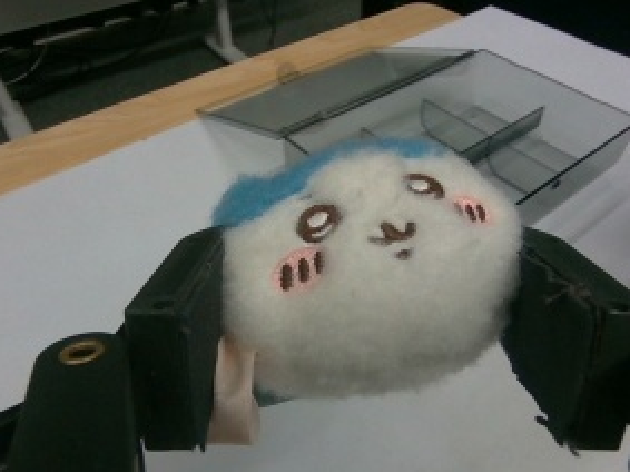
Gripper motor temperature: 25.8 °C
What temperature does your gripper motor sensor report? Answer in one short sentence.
My gripper motor temperature reads 25.8 °C.

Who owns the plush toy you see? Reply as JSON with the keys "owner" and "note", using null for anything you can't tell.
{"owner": null, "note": "can't tell from the photo"}

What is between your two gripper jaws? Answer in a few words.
A white and blue plush toy

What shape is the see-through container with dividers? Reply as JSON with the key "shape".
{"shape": "rectangular"}

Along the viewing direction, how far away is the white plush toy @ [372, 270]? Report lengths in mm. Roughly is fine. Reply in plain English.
Roughly 71mm from the viewpoint.

